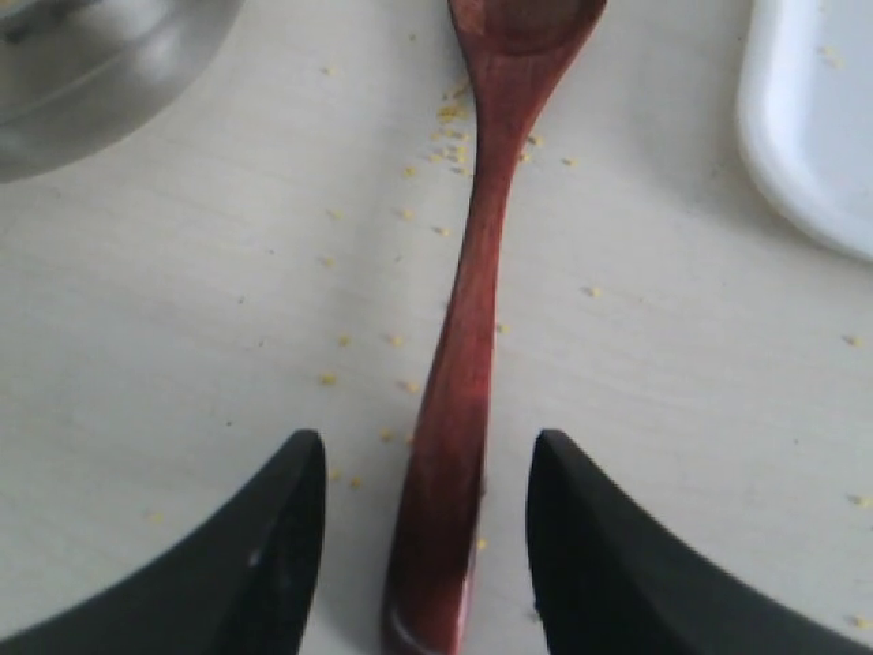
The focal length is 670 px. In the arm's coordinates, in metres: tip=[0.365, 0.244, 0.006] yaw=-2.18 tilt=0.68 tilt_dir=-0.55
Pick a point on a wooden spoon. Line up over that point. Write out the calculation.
Wooden spoon: pixel (463, 341)
Going straight down, the gripper lands at: (431, 480)
Offset right in the picture ≈ 0.006 m
Offset up in the picture ≈ 0.028 m
Picture right, in the arm's axes = (cos(yaw), sin(yaw)) = (cos(-2.18), sin(-2.18)) = (-0.572, -0.820)
Picture up, in the arm's axes = (-sin(yaw), cos(yaw)) = (0.820, -0.572)
Move = offset right × picture right + offset up × picture up = 0.006 × (-0.572, -0.820) + 0.028 × (0.820, -0.572) = (0.020, -0.021) m
Target = tip + move = (0.365, 0.244) + (0.020, -0.021) = (0.385, 0.223) m
Distance to move = √(0.020² + (-0.021)²) = 0.029 m
Lined up before moving (within 0.02 m)? 0.029 ≥ 0.02, so no
